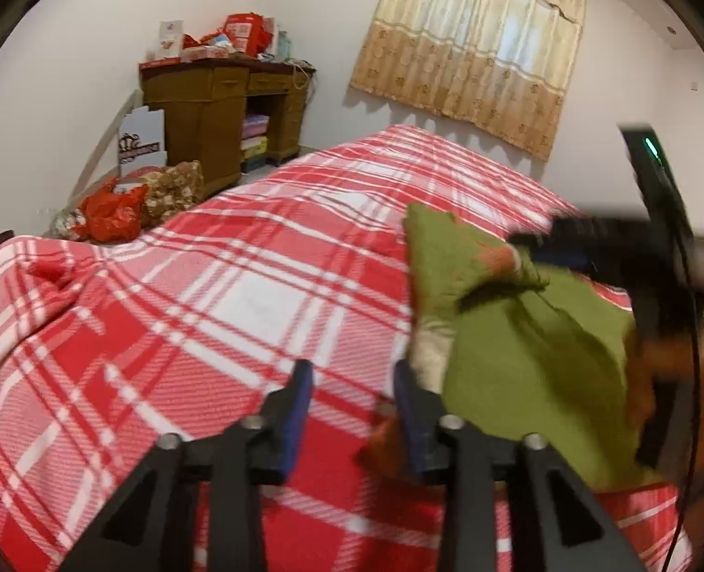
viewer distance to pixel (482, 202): 17.2 inches
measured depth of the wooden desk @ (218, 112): 43.9 inches
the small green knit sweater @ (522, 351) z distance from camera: 6.4 inches
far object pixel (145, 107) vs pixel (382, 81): pixel (382, 81)
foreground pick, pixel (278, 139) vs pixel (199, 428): pixel (199, 428)
